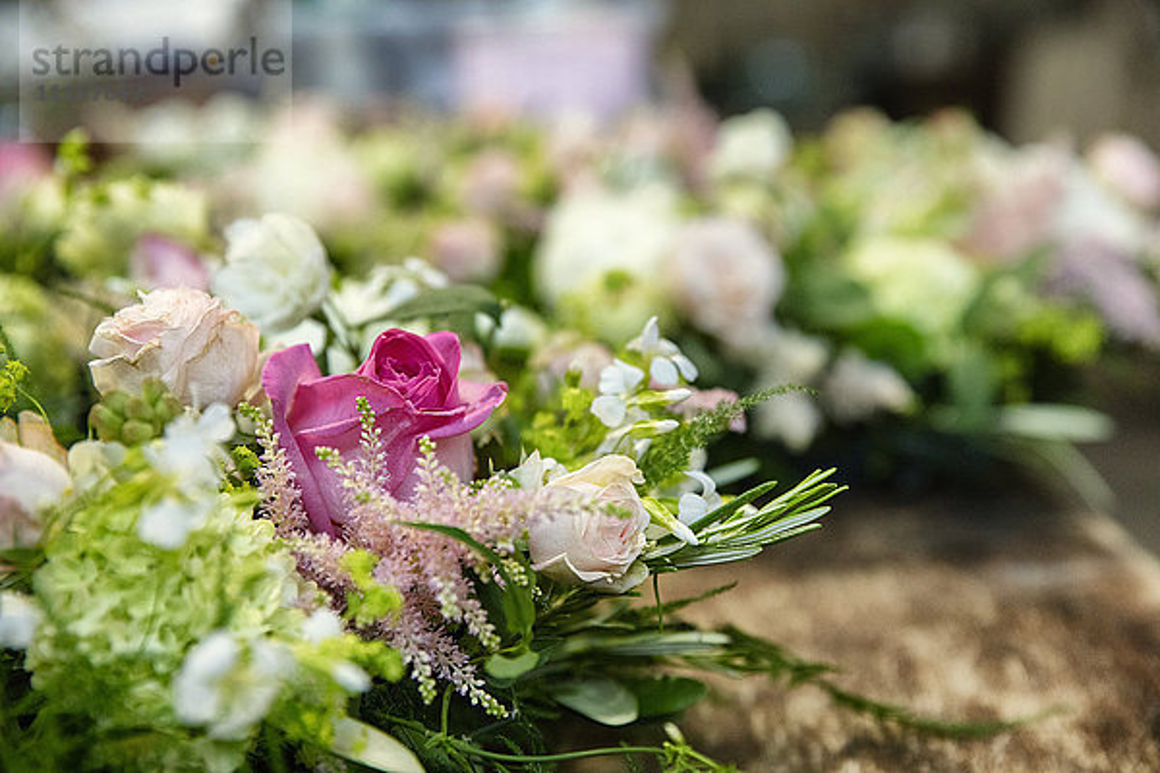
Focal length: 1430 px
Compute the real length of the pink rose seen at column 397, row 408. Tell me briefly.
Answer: I'd say 61 mm.
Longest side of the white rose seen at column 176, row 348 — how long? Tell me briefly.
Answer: Best guess, 43 mm.
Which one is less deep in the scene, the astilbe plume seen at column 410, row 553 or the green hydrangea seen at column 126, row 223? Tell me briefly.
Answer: Should be the astilbe plume.
